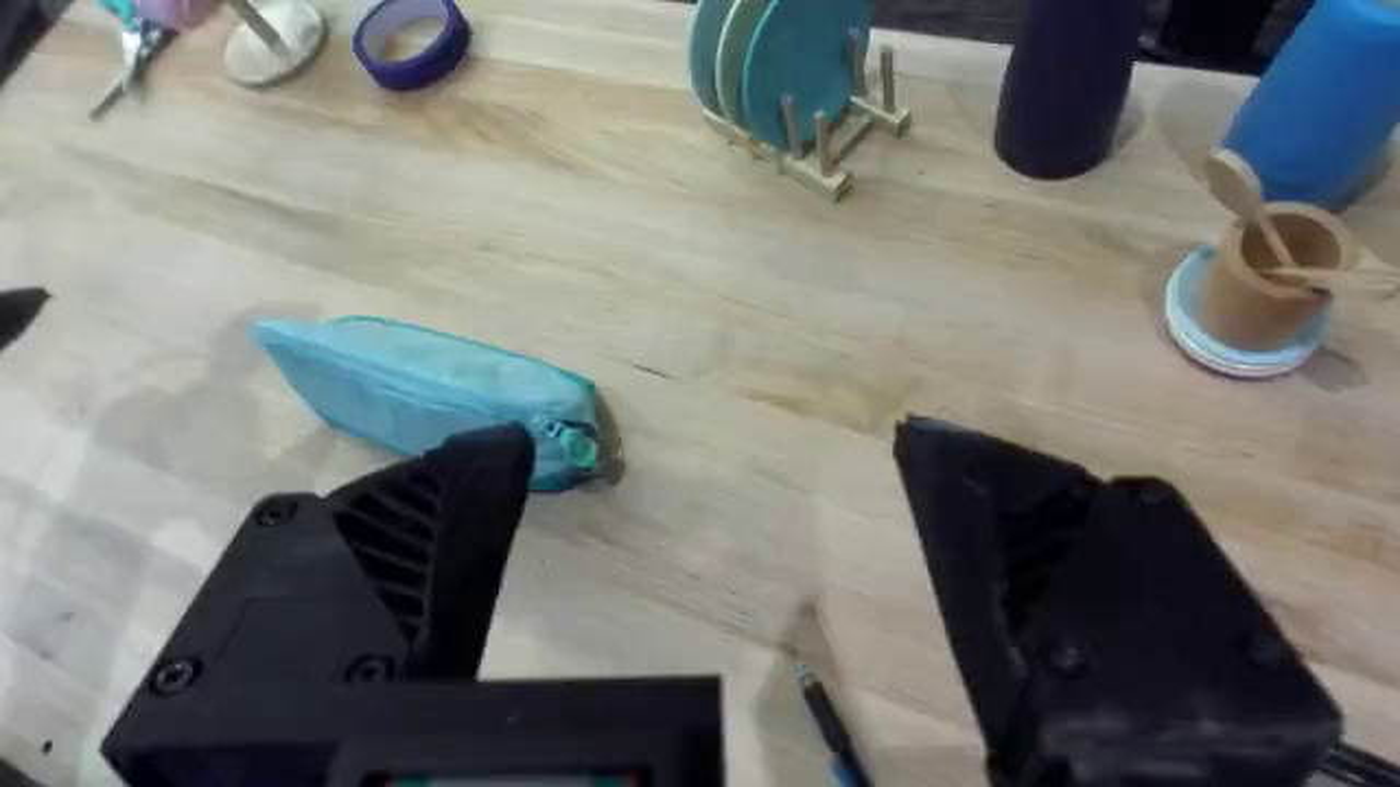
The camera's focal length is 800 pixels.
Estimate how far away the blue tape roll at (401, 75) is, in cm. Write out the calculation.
True size ≈ 10.1 cm
Edge pixels: (353, 45), (469, 45)
Size in pixels = 469 − 353 = 116 px
Distance from the camera = focal length × true size ÷ size in pixels = 800 × 10.1 ÷ 116 = 69.7 cm
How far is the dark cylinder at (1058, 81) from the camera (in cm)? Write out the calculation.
True size ≈ 6.9 cm
Edge pixels: (1008, 69), (1125, 98)
Size in pixels = √((1125 − 1008)² + (98 − 69)²) = 121 px
Distance from the camera = focal length × true size ÷ size in pixels = 800 × 6.9 ÷ 121 = 45.6 cm
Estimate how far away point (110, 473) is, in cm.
58.9
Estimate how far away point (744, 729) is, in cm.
42.8
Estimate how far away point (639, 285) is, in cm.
55.7
